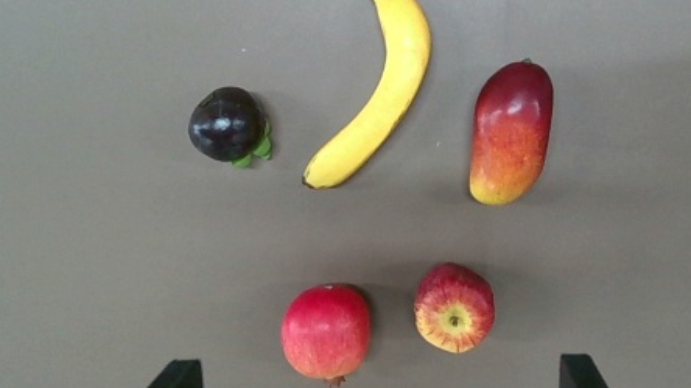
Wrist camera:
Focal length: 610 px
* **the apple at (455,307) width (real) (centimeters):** 6.5
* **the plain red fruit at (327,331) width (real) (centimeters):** 7.6
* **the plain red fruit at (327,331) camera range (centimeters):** 49.8
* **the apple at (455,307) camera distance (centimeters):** 49.3
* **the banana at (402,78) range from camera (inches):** 19.4
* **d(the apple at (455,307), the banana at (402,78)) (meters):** 0.192
